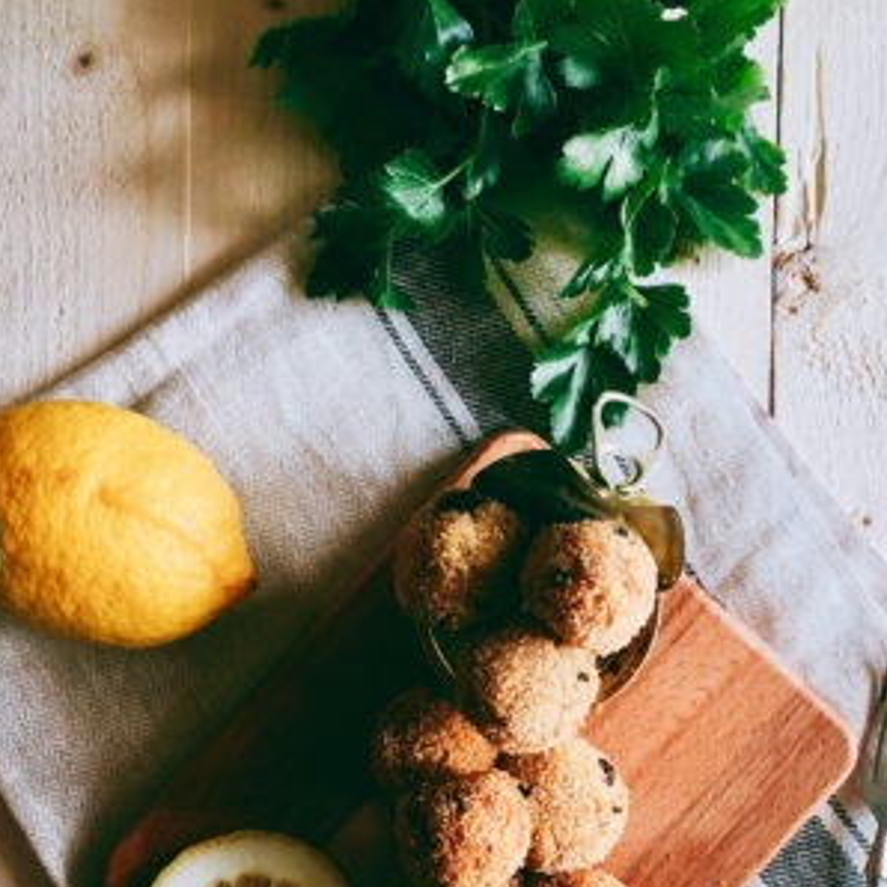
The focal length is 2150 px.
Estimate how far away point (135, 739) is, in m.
0.708
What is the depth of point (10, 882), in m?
0.716
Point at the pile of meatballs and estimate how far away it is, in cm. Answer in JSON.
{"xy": [516, 748], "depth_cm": 63.0}
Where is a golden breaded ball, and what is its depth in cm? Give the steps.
Position in the image: (570, 805)
Endpoints: (561, 745), (581, 864)
Span in the image = √((581 − 561)² + (864 − 745)²) = 121 px
Real span ≈ 3.6 cm
Depth = focal length × real span / span in the image = 2150 × 3.6 / 121 = 64.0 cm
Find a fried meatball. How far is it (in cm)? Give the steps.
Position in the image: (459, 561)
Endpoints: (415, 617), (501, 504)
Span in the image = √((501 − 415)² + (617 − 504)²) = 142 px
Real span ≈ 4.1 cm
Depth = focal length × real span / span in the image = 2150 × 4.1 / 142 = 62.1 cm
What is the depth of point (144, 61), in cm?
72.2
